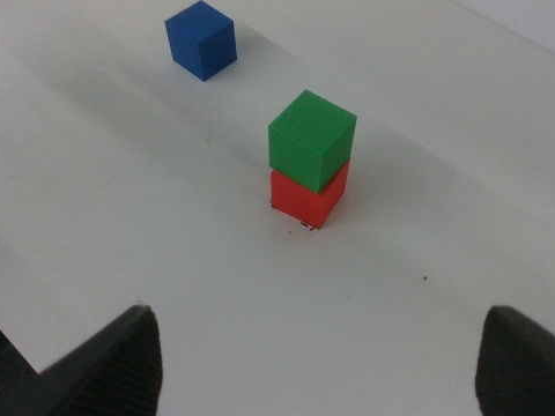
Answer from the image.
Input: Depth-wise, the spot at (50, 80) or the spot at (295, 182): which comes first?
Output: the spot at (295, 182)
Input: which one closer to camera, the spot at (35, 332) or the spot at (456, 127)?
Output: the spot at (35, 332)
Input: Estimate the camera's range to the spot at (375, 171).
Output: 19.6 inches
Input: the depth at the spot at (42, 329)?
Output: 16.6 inches
